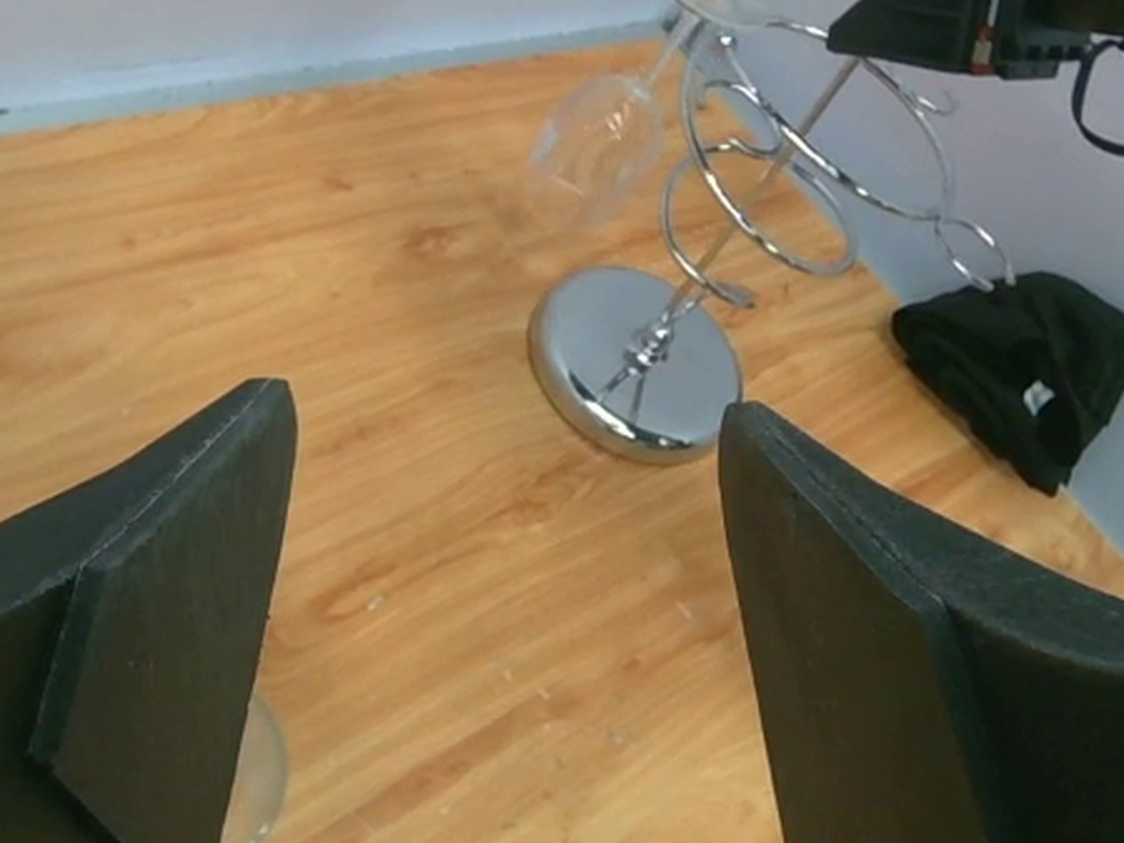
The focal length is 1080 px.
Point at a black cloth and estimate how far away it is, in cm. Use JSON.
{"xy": [1022, 351], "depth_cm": 76.8}
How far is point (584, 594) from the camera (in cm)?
59.3
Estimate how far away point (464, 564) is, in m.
0.578
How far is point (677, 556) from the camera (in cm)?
63.3
